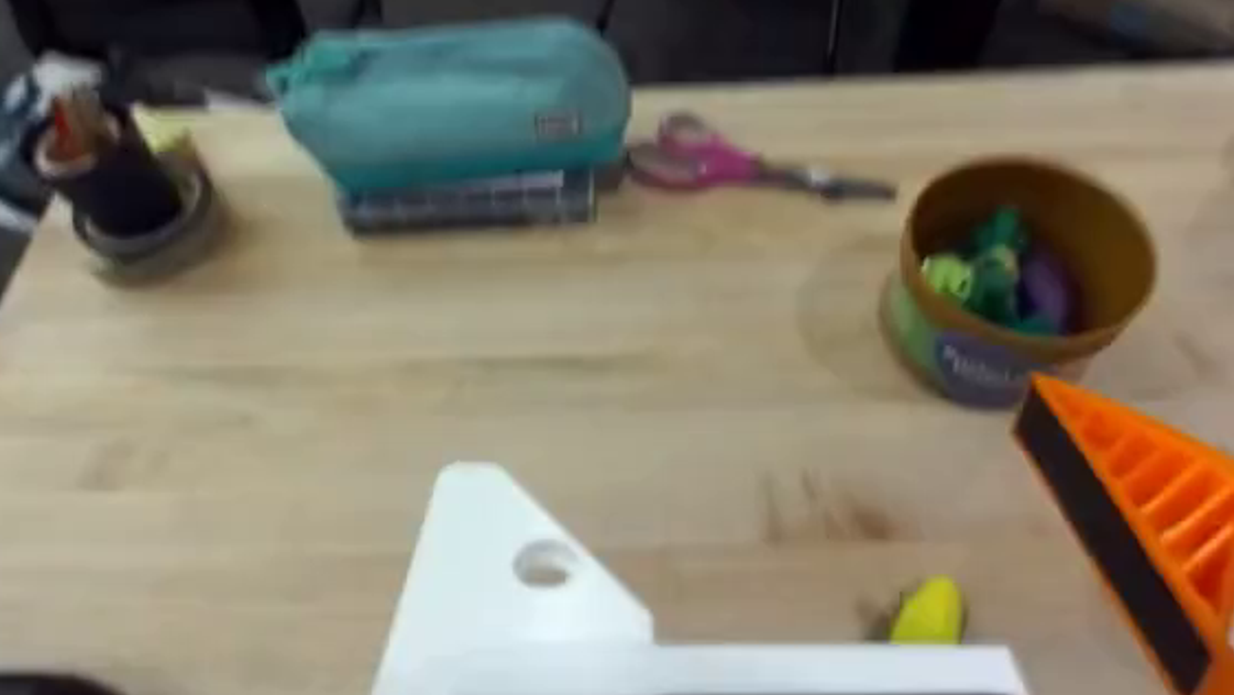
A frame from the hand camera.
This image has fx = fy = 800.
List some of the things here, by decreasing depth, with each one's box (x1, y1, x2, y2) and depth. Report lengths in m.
pink scissors: [627, 112, 895, 200], 0.624 m
black plastic object: [337, 169, 609, 235], 0.584 m
black plastic object: [24, 108, 183, 240], 0.547 m
teal pencil case: [268, 20, 629, 194], 0.538 m
purple toy: [1021, 246, 1078, 334], 0.499 m
green toy: [966, 207, 1027, 328], 0.492 m
green toy: [922, 253, 974, 306], 0.490 m
brown round container: [882, 158, 1155, 407], 0.486 m
yellow toy: [886, 576, 966, 644], 0.416 m

